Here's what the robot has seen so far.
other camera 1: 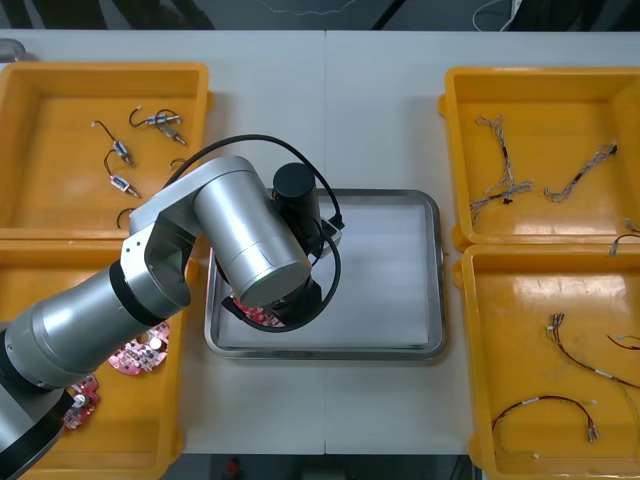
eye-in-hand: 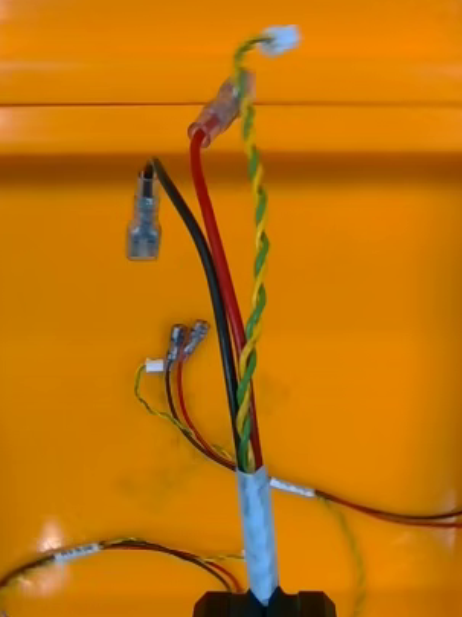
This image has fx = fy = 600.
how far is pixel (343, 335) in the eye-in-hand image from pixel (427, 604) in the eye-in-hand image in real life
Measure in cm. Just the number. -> 16.5
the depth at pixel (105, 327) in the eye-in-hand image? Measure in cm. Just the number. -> 28.7
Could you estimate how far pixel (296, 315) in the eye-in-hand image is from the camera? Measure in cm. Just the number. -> 28.5
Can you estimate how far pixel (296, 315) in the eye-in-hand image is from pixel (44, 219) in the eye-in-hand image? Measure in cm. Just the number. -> 12.2
